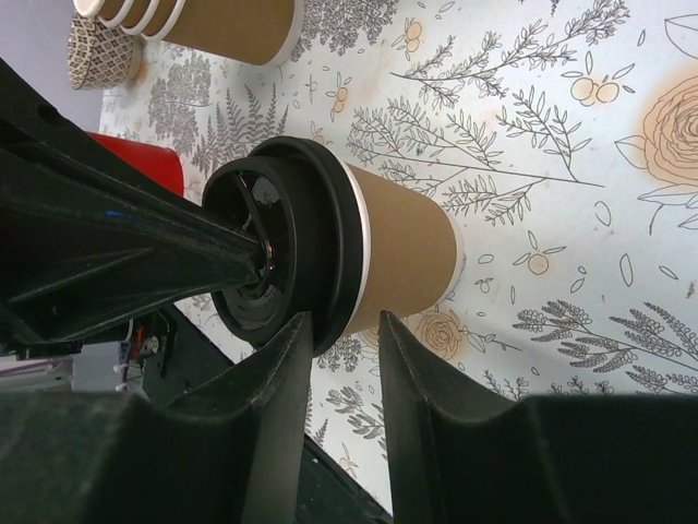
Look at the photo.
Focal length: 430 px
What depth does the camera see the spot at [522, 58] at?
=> ~0.200m
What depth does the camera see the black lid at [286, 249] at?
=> ~0.151m
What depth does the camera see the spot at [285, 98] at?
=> ~0.327m
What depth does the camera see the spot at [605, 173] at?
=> ~0.175m
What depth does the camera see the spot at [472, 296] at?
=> ~0.217m
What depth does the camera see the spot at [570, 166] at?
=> ~0.185m
